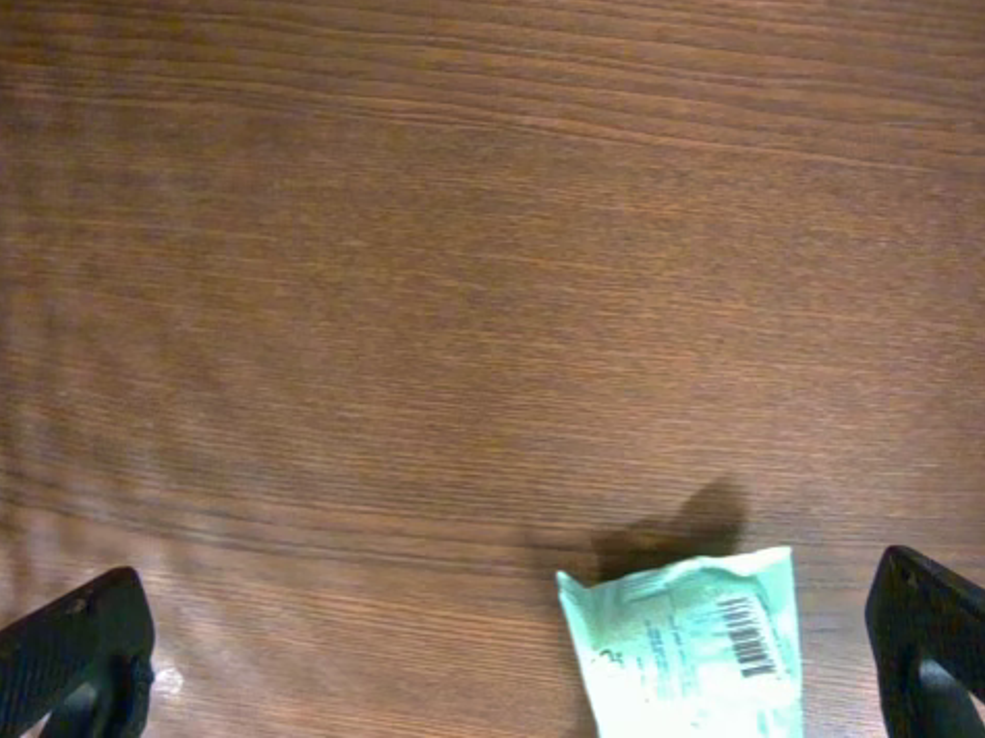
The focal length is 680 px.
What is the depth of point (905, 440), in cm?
23.6
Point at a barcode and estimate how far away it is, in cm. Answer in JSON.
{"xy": [743, 610], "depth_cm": 21.9}
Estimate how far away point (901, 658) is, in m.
0.08
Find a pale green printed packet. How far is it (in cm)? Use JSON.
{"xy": [683, 631], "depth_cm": 21.6}
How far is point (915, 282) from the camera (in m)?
0.23
